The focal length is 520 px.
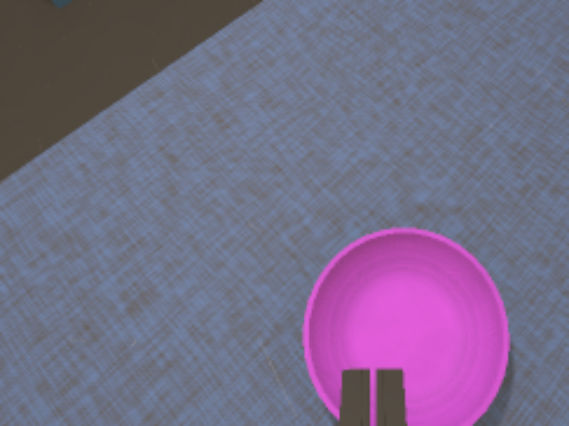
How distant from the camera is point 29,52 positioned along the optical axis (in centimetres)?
136.1

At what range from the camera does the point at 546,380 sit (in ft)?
0.965

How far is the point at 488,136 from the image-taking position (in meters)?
0.342

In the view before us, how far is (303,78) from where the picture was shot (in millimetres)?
375

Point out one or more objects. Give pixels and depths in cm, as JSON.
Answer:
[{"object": "bowl", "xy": [410, 326], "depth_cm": 31.0}]

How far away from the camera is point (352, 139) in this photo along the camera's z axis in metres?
0.355
